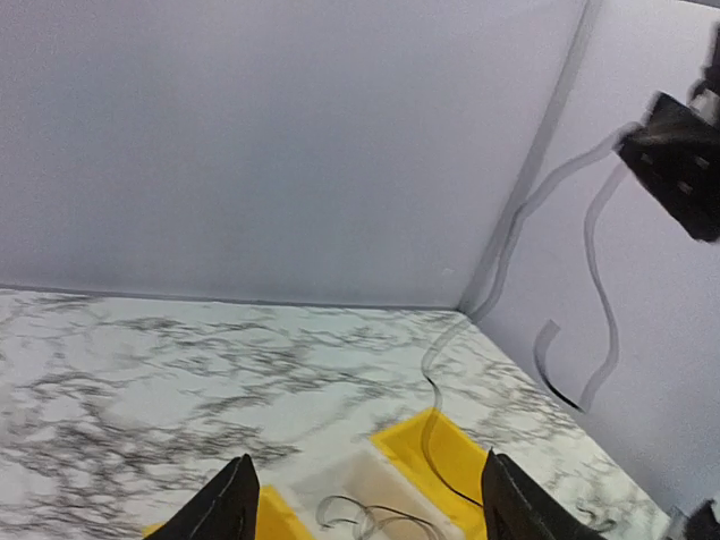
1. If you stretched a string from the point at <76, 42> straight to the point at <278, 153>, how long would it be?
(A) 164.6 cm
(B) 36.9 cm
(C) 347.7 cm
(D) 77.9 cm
B
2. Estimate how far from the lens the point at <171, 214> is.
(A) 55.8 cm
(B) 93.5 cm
A
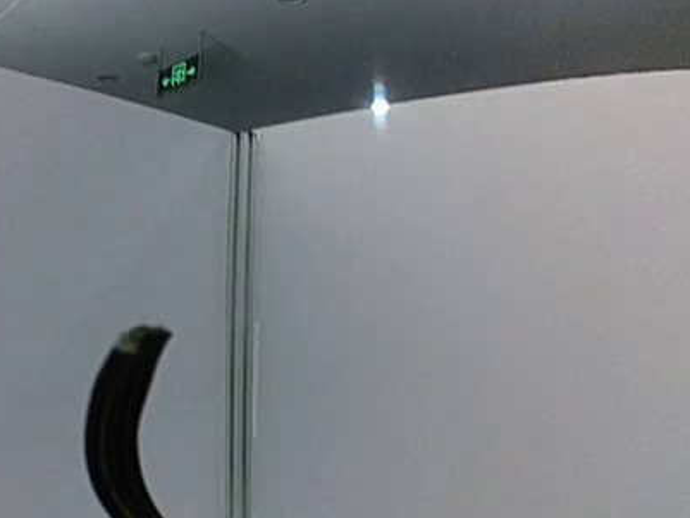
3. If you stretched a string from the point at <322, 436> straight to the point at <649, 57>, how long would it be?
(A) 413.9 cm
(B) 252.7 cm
B
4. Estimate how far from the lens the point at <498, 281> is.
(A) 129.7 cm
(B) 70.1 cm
B
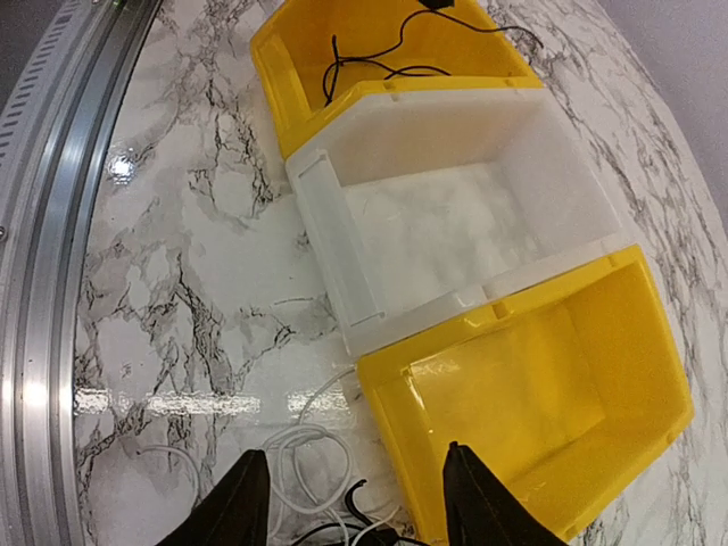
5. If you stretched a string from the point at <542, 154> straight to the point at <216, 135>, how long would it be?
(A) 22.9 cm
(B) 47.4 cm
A
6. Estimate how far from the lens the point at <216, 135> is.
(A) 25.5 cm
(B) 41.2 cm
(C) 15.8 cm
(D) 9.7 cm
A
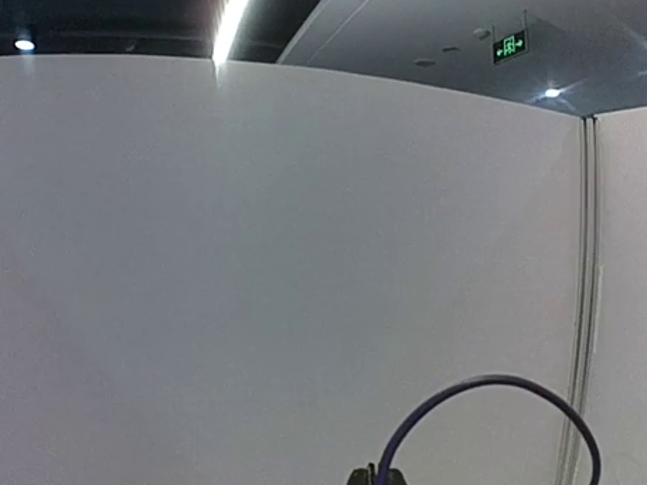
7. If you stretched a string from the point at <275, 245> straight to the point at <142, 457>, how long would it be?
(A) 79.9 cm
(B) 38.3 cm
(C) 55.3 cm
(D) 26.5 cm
B
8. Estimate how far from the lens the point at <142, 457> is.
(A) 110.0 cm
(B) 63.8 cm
B
